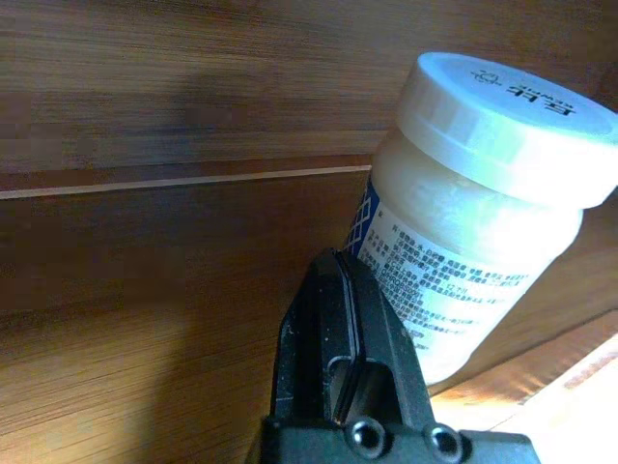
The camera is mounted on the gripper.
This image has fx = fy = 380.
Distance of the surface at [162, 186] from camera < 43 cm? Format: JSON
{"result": true}
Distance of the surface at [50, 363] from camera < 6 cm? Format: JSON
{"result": false}
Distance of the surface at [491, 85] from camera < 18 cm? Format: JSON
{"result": true}
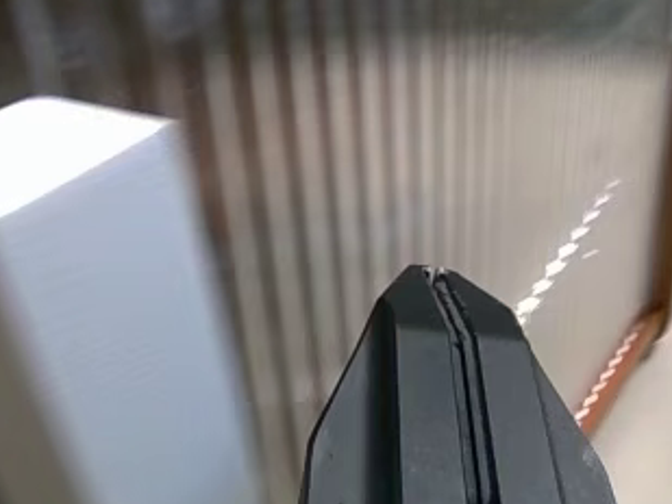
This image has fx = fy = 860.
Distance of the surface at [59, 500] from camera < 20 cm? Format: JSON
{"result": true}
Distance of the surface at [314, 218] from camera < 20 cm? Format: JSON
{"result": true}
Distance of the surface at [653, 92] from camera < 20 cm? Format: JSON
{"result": false}
